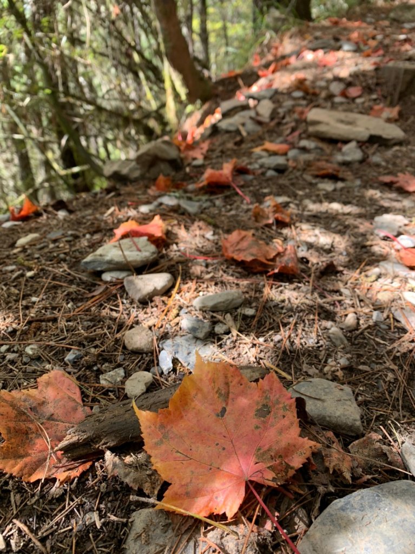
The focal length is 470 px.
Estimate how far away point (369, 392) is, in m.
0.353
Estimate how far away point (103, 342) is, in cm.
38.9
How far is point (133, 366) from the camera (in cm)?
37.0
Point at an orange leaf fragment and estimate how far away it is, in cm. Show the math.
Position in the image: (223, 437)
Edges: (153, 464), (295, 413)
Size in the image = sqrt((295 - 153)**2 + (464 - 413)**2) = 151 px
True size ~ 8.8 cm
Distance from the camera = focal length * true size / size in the image = 470 * 8.8 / 151 = 27.4 cm
